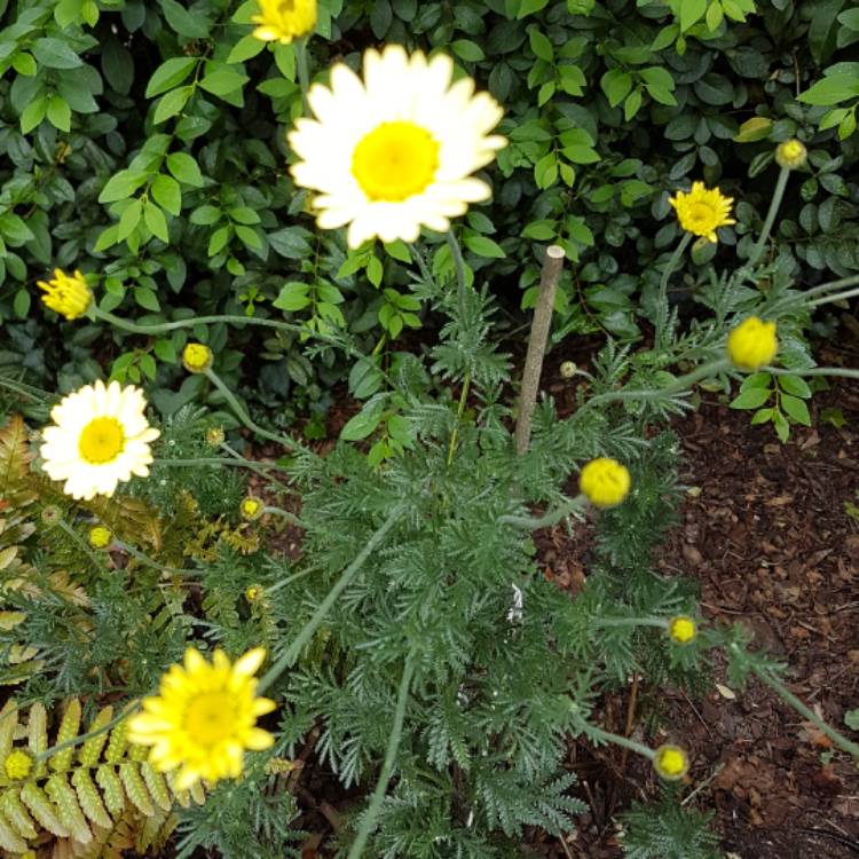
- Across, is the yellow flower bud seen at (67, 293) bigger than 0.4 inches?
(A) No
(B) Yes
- (B) Yes
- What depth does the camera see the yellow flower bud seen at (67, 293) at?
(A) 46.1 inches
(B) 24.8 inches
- (B) 24.8 inches
